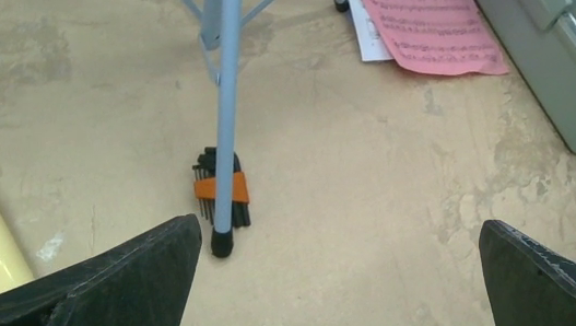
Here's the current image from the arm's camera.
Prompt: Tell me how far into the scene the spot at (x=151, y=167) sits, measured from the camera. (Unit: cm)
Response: 45.9 centimeters.

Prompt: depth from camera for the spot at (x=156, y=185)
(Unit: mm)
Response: 453 millimeters.

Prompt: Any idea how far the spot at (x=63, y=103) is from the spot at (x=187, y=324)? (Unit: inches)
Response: 9.2 inches.

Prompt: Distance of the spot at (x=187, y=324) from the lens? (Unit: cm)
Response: 40.3 centimeters.

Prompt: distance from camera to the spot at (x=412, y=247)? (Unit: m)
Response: 0.478 meters.

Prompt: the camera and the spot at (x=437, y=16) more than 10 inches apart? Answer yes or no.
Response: Yes.

